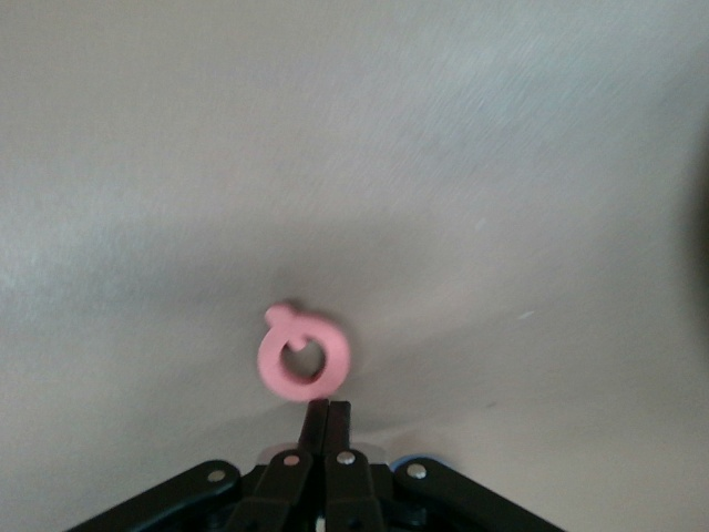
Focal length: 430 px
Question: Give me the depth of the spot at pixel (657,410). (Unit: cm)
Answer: It's roughly 17.0 cm from the lens.

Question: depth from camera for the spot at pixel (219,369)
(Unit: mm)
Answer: That's 164 mm.

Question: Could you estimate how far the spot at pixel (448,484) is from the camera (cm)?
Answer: The depth is 10.3 cm.

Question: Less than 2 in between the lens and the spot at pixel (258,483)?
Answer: No

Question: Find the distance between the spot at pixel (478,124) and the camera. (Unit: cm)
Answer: Estimated at 15.1 cm.

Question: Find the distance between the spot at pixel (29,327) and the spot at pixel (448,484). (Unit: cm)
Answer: It's about 15.9 cm.

